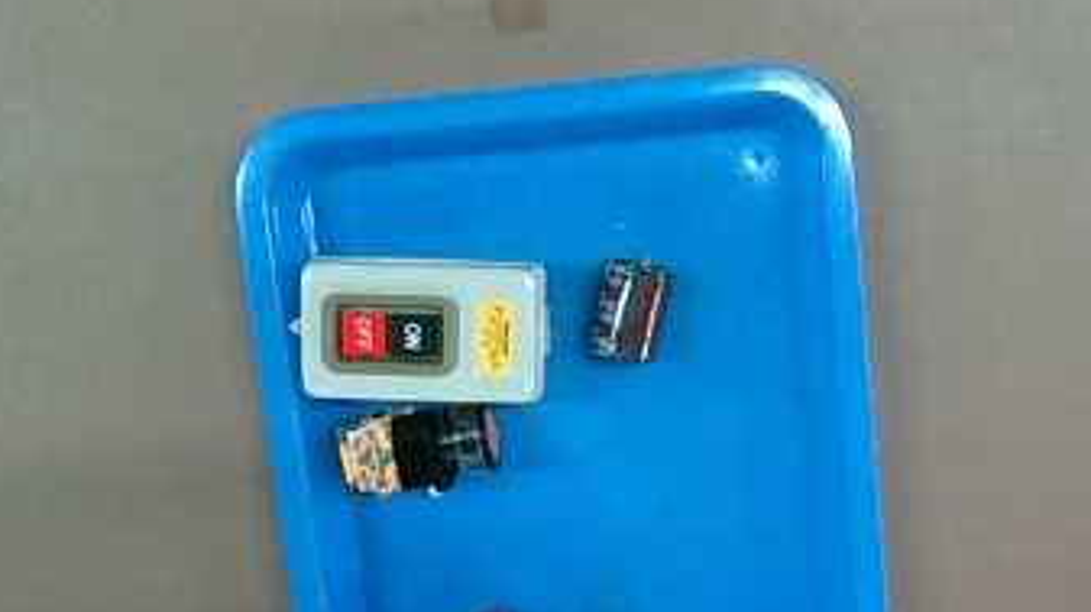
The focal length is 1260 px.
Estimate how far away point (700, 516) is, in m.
0.585
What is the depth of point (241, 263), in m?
0.561
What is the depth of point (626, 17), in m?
0.550
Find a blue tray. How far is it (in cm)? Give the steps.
Pixel: (674, 526)
Edges: (279, 486), (871, 425)
Size in pixels = sqrt((871 - 279)**2 + (486 - 425)**2) = 595 px
Real size ~ 26.0 cm
Distance from the camera = focal length * real size / size in pixels = 1260 * 26.0 / 595 = 55.1 cm
